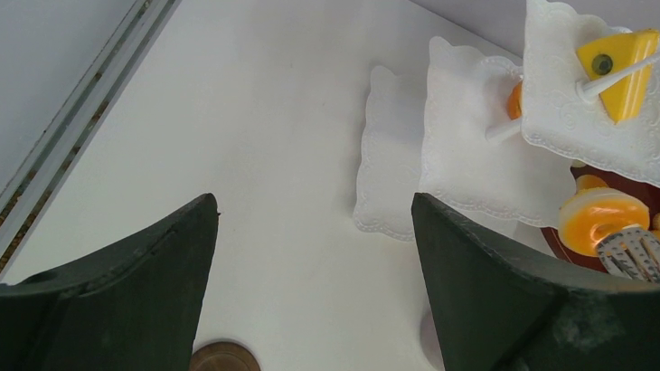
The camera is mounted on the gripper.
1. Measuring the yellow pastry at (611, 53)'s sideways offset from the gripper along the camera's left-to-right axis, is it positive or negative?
Positive.
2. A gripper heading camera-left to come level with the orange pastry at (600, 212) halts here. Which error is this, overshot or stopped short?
Overshot.
